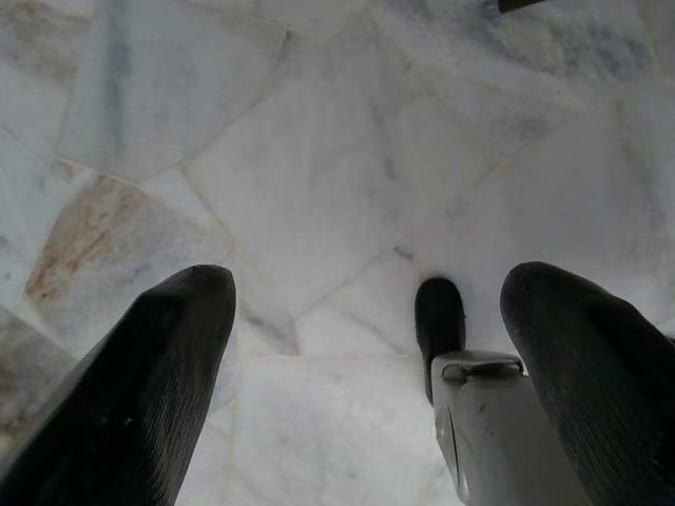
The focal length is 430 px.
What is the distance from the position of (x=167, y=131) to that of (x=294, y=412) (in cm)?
51.2

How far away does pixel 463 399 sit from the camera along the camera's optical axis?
0.994 ft

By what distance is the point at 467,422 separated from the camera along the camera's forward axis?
0.270m

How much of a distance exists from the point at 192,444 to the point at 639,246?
0.702 metres

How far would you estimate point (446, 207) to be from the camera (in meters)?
0.652

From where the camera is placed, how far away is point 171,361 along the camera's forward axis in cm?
6.6

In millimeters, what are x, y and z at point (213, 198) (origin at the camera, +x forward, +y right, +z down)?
(708, -213, -93)

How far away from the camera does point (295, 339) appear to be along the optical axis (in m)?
0.695

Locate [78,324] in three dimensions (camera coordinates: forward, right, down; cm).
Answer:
(75.9, -46.9, 12.2)

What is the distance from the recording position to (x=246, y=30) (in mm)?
690

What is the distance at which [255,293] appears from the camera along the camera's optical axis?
0.703 meters

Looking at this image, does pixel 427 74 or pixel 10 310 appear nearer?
pixel 427 74

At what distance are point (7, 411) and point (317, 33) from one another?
0.867 meters

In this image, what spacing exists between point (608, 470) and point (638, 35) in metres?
0.743

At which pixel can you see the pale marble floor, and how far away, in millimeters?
(315,158), 681 millimeters

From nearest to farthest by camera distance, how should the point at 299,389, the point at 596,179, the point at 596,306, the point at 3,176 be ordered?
the point at 596,306 < the point at 596,179 < the point at 299,389 < the point at 3,176

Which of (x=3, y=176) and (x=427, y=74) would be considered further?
(x=3, y=176)

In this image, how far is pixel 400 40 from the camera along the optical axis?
2.150ft
